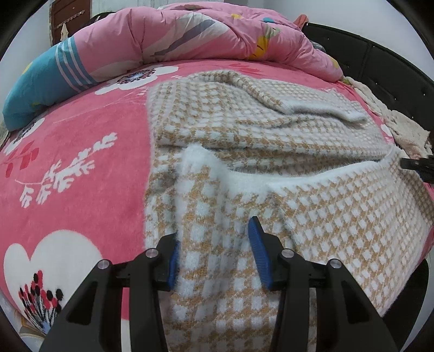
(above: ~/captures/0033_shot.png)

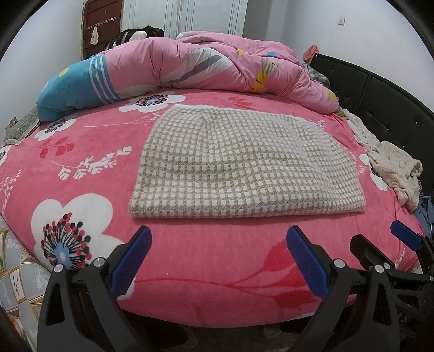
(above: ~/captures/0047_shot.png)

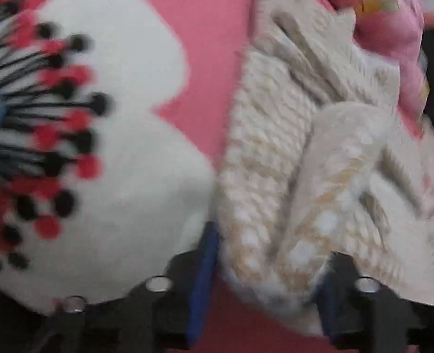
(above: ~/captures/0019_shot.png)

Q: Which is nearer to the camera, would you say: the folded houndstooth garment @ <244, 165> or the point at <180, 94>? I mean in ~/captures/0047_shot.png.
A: folded houndstooth garment @ <244, 165>
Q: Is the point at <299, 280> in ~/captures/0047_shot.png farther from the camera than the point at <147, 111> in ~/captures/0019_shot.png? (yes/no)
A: yes
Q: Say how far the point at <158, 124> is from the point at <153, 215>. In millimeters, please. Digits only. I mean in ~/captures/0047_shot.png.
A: 179
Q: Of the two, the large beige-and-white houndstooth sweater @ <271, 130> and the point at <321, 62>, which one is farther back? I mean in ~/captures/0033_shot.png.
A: point at <321, 62>
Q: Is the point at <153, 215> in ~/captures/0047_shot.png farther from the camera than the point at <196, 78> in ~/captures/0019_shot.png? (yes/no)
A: yes
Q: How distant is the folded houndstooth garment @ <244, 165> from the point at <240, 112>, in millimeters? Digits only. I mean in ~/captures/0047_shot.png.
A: 165
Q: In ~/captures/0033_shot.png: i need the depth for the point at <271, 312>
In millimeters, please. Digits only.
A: 75
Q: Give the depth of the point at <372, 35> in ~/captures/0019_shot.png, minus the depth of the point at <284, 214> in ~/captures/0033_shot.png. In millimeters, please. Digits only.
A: 615
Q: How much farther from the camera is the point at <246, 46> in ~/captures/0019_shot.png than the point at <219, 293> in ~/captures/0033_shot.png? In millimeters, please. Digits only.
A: 115
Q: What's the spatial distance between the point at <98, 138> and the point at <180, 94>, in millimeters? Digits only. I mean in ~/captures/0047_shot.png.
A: 392
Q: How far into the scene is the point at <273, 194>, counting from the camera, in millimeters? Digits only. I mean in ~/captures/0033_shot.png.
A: 122
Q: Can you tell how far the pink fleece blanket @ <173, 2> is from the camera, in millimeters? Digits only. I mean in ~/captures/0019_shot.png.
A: 157
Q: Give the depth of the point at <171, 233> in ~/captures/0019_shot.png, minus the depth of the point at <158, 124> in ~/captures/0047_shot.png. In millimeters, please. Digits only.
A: -172
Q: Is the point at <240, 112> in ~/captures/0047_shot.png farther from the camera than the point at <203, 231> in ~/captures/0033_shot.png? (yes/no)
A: yes
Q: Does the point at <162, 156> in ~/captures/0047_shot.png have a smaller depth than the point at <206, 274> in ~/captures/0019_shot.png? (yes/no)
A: no
